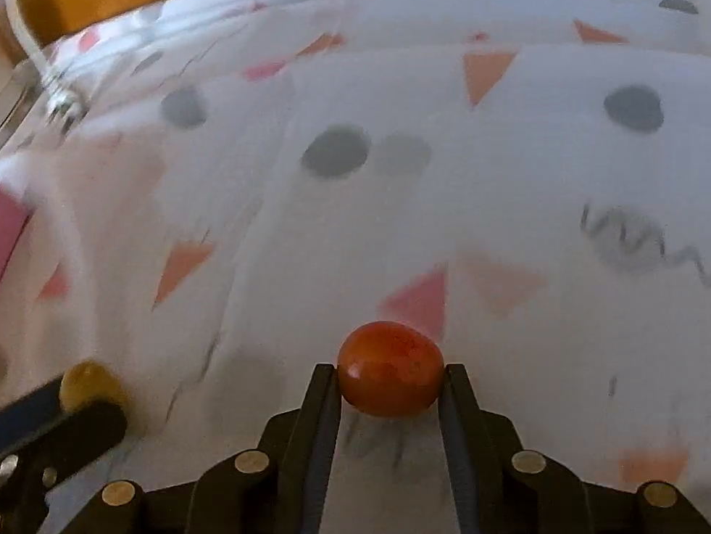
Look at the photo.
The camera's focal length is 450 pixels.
* **the red tomato @ (x=391, y=368) width estimate:** 28 mm
